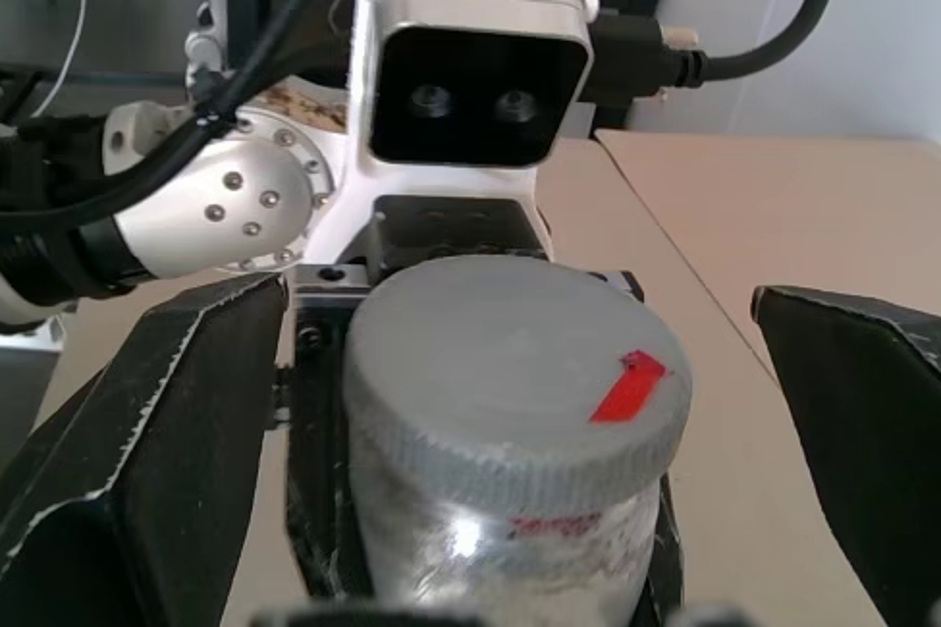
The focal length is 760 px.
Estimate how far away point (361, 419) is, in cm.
8.9
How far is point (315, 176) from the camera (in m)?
0.240
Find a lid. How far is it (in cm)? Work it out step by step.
Pixel: (515, 363)
Opposite edges: (348, 342), (681, 431)
Size in the image = √((681 − 348)² + (431 − 342)²) = 345 px
Actual size ≈ 4.1 cm
Depth = focal length × actual size ÷ size in the image = 760 × 4.1 ÷ 345 = 9.0 cm
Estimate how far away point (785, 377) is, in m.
0.093
